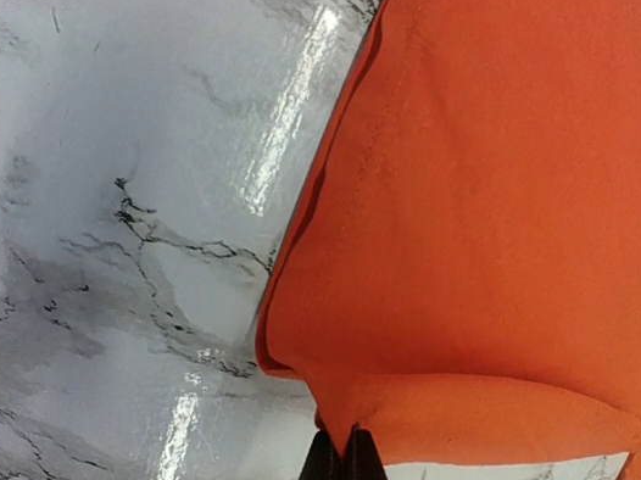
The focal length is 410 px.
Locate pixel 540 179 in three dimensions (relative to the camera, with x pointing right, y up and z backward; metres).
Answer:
(0.093, 0.026, -0.157)

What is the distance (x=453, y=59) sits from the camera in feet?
0.441

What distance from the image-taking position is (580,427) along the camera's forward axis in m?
0.209

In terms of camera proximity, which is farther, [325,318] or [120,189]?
[325,318]

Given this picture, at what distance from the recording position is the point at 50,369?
11.5 cm

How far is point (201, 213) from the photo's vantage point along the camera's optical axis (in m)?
0.121

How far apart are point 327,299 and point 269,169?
4.7cm

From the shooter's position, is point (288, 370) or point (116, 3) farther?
point (288, 370)

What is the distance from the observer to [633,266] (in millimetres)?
195

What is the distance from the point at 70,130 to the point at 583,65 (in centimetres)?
21.0

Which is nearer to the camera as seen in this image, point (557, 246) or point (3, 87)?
point (3, 87)

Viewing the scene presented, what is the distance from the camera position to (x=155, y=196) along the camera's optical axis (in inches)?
4.57

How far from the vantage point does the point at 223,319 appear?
0.131 meters

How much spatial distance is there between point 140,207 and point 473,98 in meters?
0.121

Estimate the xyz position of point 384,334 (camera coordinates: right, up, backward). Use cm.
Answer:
(2.4, -3.5, -14.8)

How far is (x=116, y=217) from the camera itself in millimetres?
113

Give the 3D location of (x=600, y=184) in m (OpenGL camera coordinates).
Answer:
(0.139, 0.028, -0.171)

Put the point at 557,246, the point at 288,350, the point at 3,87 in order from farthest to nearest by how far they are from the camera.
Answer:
the point at 557,246
the point at 288,350
the point at 3,87

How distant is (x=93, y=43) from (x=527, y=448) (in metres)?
0.276

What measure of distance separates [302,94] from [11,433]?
0.531 ft

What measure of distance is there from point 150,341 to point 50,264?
41mm

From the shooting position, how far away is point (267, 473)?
149 millimetres

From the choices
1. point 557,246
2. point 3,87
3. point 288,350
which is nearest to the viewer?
point 3,87
